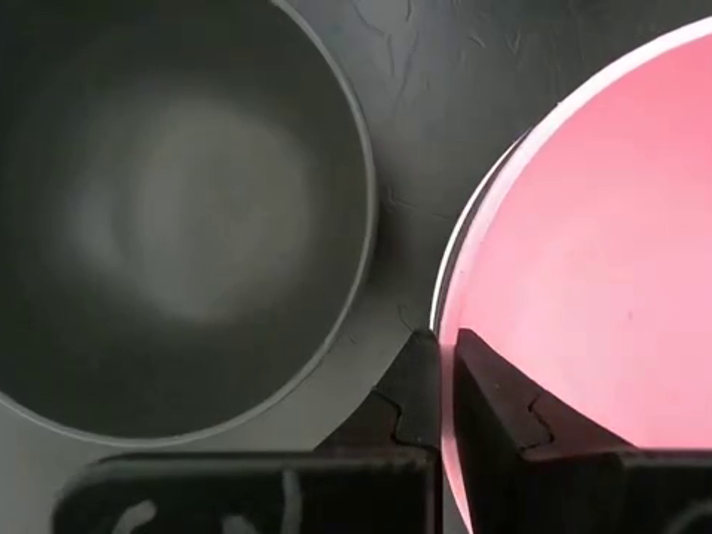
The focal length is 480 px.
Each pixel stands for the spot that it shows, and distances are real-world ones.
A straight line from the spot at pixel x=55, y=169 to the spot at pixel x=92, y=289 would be 5 cm long.
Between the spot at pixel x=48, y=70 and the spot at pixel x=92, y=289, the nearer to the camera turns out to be the spot at pixel x=48, y=70.
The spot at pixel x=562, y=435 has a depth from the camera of 6 cm.
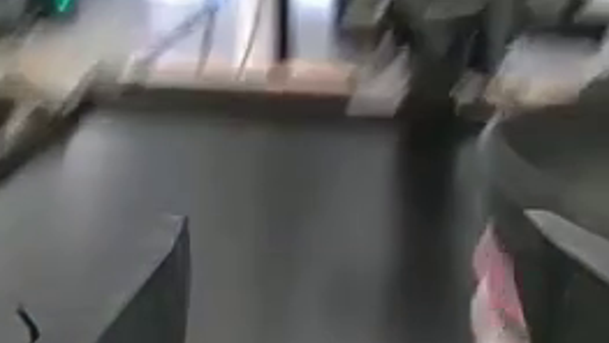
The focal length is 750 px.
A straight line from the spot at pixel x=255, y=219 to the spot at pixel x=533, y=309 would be 47 cm long.
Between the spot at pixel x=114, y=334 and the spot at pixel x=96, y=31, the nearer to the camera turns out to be the spot at pixel x=114, y=334.
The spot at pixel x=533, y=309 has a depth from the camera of 10 cm.
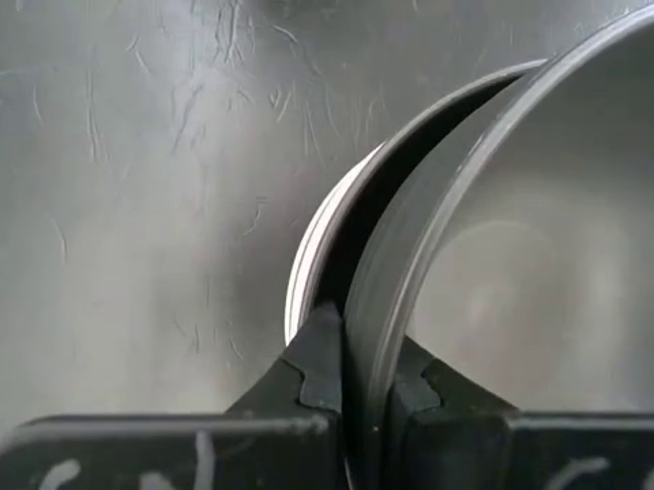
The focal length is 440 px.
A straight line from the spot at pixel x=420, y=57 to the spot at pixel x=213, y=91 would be 11 cm long.
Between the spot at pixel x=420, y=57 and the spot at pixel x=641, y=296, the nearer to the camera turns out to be the spot at pixel x=641, y=296.
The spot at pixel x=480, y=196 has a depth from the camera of 13 cm.
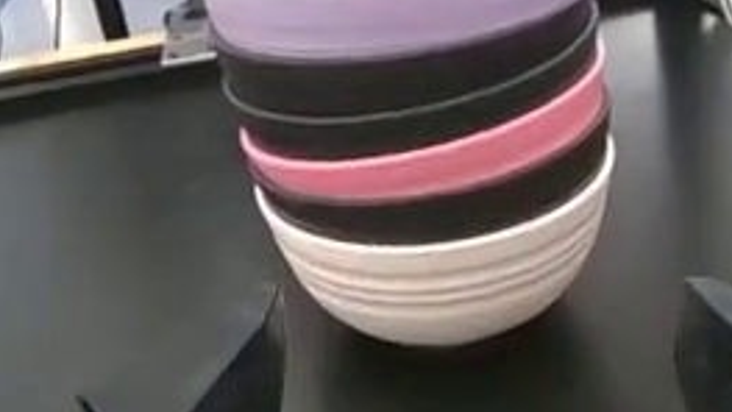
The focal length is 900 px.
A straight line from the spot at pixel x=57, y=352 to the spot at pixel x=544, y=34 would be 28 cm long.
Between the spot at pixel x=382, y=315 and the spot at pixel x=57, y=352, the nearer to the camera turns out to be the spot at pixel x=382, y=315.
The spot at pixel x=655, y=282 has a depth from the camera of 41 cm.
